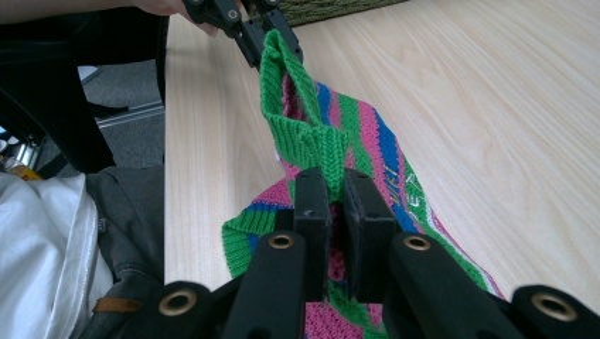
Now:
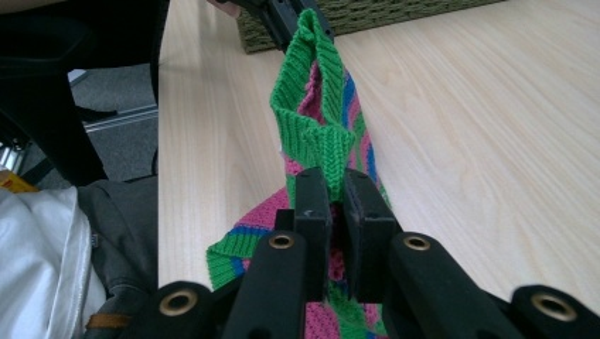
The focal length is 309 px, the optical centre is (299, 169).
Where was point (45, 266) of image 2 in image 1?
[50, 248]
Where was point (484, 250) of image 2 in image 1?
[513, 229]
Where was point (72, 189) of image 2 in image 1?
[81, 176]
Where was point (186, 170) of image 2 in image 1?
[193, 149]
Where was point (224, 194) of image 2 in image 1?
[232, 173]
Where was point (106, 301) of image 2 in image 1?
[113, 285]
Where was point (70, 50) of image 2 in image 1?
[76, 32]
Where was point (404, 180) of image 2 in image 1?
[422, 156]
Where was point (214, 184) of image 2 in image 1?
[222, 163]
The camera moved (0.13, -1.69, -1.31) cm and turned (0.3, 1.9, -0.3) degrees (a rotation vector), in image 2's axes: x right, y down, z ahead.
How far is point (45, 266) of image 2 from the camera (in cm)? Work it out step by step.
Same point in image 1: (50, 248)
Lens distortion: small
With the camera's turn undone = (50, 248) rotated by (-0.3, -1.9, 0.3) degrees = (32, 251)
Disparity in y = 251 - 266 = -15 px
Pixels from centre = 251 - 169 = 82 px
Depth = (focal length * move down - pixels from centre * move ahead) / disparity = (309 * (-1.69) - 82 * (-1.31)) / (-15) = (-522.21 - (-107.42)) / (-15) = -414.79 / (-15) = 27.7 cm
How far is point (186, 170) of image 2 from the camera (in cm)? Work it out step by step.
Same point in image 1: (193, 149)
Lens distortion: small
With the camera's turn undone = (193, 149) rotated by (-0.3, -1.9, 0.3) degrees = (182, 150)
Disparity in y = 150 - 170 = -20 px
Pixels from centre = 150 - 169 = -19 px
Depth = (focal length * move down - pixels from centre * move ahead) / disparity = (309 * (-1.69) - (-19) * (-1.31)) / (-20) = (-522.21 - 24.89) / (-20) = -547.1 / (-20) = 27.4 cm
